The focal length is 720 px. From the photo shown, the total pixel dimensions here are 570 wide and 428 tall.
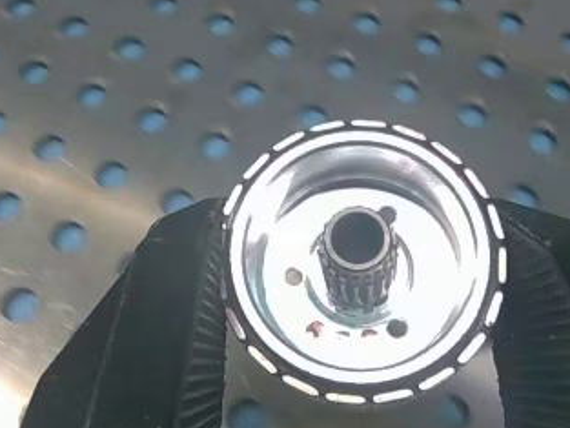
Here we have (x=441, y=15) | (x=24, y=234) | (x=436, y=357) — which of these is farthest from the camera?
(x=441, y=15)

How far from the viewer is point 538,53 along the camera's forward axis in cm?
17.9

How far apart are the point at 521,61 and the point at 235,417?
0.364 ft

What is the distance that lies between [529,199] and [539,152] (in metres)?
0.014

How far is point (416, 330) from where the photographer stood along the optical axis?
0.097 m

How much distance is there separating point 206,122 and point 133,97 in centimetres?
1.9

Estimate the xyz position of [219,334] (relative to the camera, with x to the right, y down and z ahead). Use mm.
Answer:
(-8, 15, 92)

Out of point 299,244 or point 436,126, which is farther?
point 436,126

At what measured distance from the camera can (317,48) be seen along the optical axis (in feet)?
0.576

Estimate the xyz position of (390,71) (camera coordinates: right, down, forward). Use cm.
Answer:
(2.5, -3.5, 17.3)

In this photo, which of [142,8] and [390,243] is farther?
[142,8]

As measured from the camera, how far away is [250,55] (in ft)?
0.568

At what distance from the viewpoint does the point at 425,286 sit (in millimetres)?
98

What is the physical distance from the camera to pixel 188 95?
0.167 m

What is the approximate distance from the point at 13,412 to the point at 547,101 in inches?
5.27

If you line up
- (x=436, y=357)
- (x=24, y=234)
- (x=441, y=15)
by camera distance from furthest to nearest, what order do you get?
(x=441, y=15), (x=24, y=234), (x=436, y=357)

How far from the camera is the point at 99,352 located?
71 mm

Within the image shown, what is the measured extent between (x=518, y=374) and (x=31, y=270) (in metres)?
0.095

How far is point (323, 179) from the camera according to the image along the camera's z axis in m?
0.103

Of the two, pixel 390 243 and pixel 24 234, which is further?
pixel 24 234

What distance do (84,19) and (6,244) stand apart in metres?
0.063

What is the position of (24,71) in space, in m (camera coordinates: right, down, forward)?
(-0.063, -0.034, 0.170)

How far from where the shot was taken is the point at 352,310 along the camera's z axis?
9.8 centimetres
